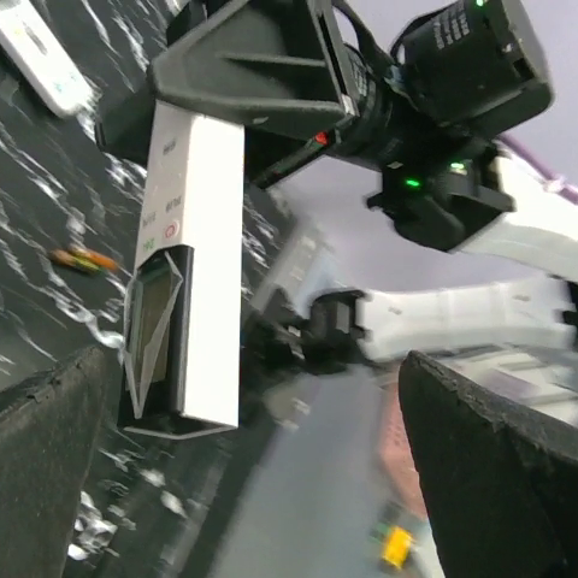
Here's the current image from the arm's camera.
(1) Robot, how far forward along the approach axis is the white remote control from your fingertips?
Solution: 35.4cm
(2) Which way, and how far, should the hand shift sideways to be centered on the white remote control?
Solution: left: 19.9cm
